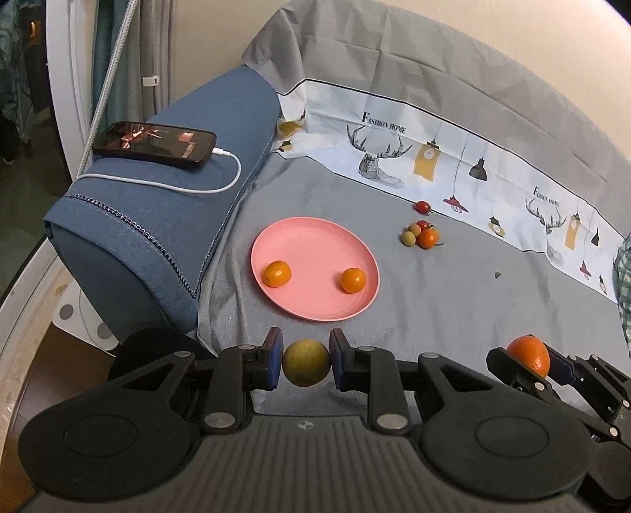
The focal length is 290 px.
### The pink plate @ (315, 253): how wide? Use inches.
Somewhere near 7.9 in.

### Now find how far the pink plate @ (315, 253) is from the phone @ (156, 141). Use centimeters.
Roughly 29.6 cm in a straight line.

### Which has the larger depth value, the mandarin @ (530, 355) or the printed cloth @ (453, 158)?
It would be the printed cloth.

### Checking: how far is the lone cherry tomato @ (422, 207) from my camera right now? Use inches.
Depth: 24.4 in.

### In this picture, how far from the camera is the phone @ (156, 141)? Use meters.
Somewhere near 0.314 m.

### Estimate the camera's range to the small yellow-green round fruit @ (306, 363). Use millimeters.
About 124 mm from the camera.

